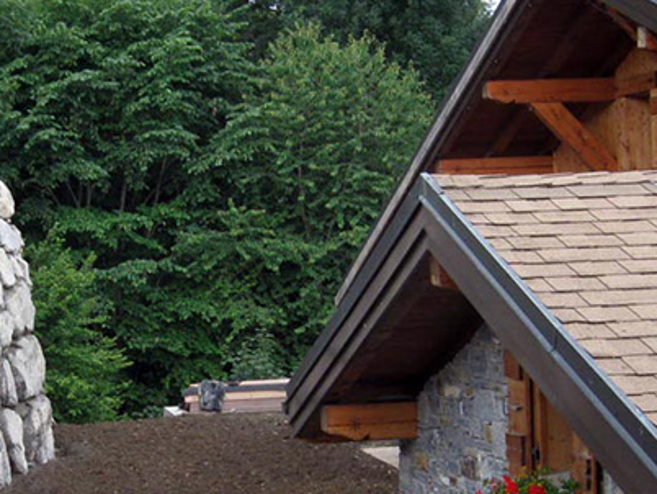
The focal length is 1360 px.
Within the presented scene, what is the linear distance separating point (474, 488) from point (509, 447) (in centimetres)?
75

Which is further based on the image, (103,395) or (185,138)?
(185,138)

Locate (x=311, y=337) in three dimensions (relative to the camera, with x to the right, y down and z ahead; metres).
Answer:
(-0.37, 1.95, 29.56)

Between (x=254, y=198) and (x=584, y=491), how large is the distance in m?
23.0

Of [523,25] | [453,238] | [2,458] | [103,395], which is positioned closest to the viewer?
[453,238]

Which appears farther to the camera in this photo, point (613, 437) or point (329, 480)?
point (329, 480)

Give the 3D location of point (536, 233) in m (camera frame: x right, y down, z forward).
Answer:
(1.02, -0.06, 7.01)

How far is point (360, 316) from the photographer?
882 cm

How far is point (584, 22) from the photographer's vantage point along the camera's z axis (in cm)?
1134

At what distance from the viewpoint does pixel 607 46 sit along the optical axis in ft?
37.7

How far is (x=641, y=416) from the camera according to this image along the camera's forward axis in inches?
218

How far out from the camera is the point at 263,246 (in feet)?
95.6

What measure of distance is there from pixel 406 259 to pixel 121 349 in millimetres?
21534

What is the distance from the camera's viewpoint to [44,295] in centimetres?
2370

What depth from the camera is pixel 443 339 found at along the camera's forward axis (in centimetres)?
913

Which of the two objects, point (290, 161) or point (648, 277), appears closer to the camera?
point (648, 277)

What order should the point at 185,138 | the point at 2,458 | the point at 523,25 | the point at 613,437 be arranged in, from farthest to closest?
1. the point at 185,138
2. the point at 2,458
3. the point at 523,25
4. the point at 613,437

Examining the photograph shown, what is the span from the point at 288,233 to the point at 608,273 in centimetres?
2358

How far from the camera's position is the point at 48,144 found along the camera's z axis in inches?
1122

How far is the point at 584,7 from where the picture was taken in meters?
11.3

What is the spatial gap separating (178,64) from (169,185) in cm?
269

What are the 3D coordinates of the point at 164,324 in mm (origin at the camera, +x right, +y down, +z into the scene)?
(-3487, 1640, 28940)

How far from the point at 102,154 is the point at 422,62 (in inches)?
444
